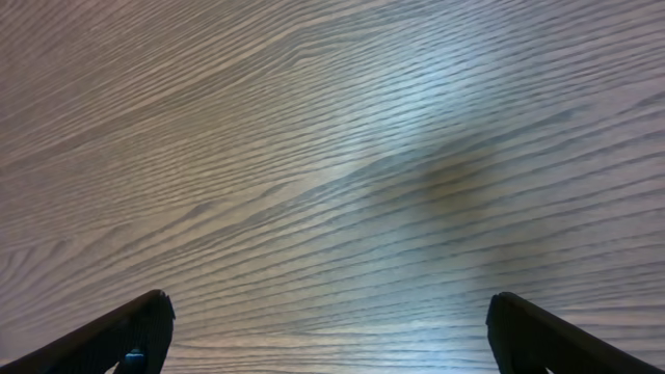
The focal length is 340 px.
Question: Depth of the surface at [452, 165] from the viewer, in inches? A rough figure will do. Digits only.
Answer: 9

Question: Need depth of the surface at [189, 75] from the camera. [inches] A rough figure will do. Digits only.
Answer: 11

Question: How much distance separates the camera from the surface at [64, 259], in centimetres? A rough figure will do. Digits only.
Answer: 34

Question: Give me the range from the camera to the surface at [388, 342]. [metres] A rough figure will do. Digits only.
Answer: 0.25

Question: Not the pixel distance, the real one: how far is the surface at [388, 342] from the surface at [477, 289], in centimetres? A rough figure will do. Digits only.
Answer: 8

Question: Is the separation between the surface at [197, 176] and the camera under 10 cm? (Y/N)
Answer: N

